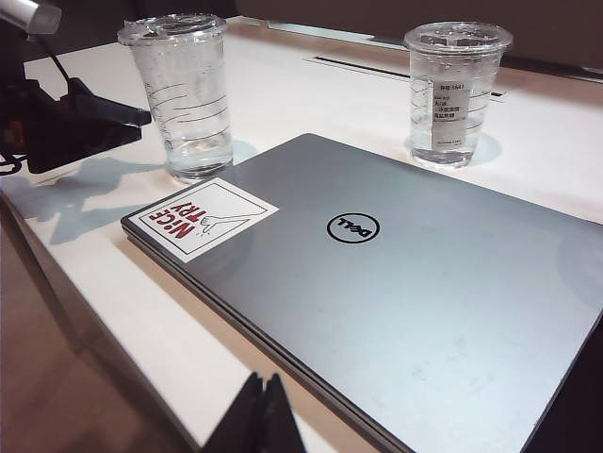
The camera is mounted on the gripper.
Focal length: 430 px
What three-part shift, in the hand's frame, reaches the cup at <455, 56>?
[A] 5.0 inches right, then 0.5 inches up, then 12.8 inches forward
[B] 5.0 inches left, then 0.5 inches up, then 12.8 inches forward

A

